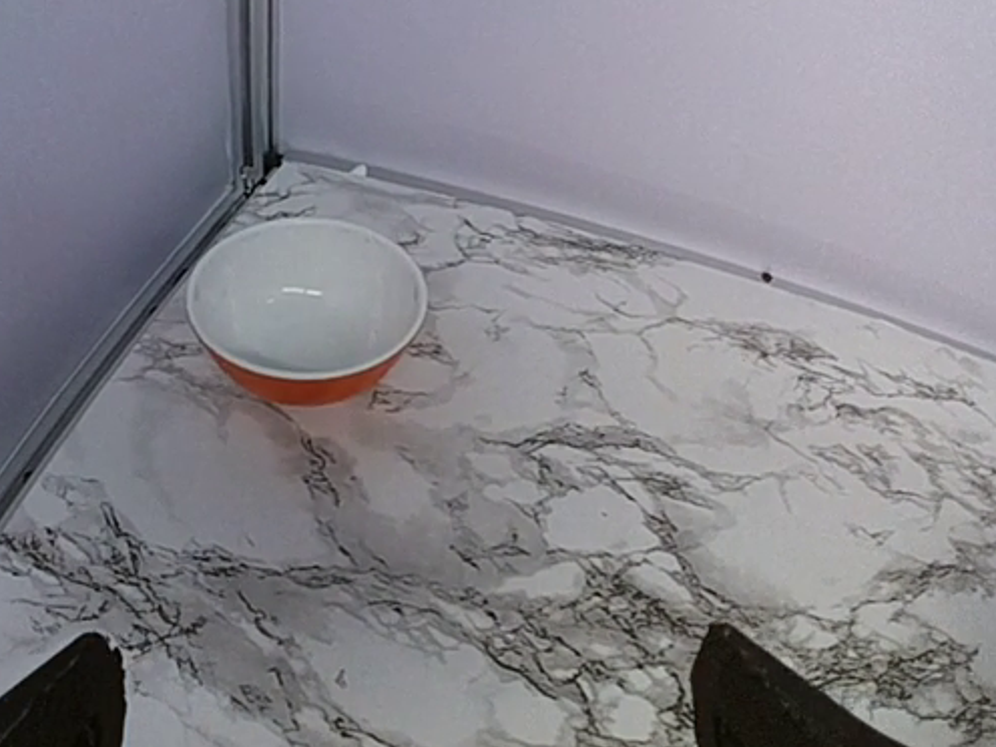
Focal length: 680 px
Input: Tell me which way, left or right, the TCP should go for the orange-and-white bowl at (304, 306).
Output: left
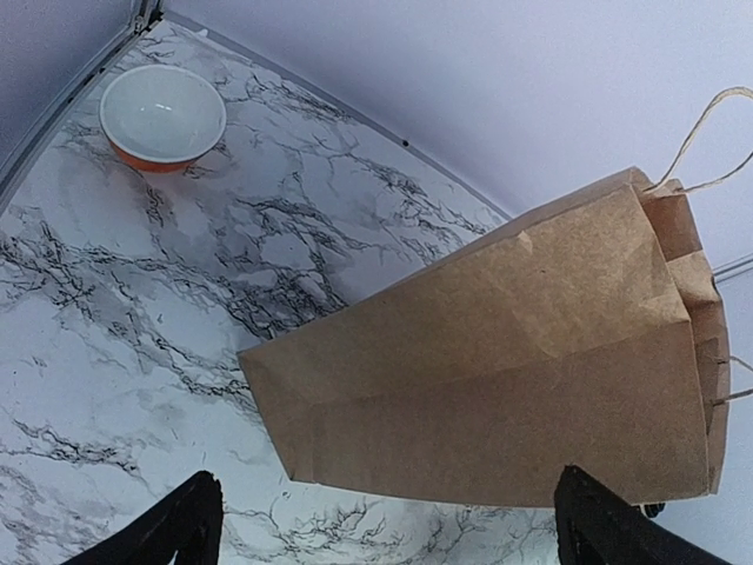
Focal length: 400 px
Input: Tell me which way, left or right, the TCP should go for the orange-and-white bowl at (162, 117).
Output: left
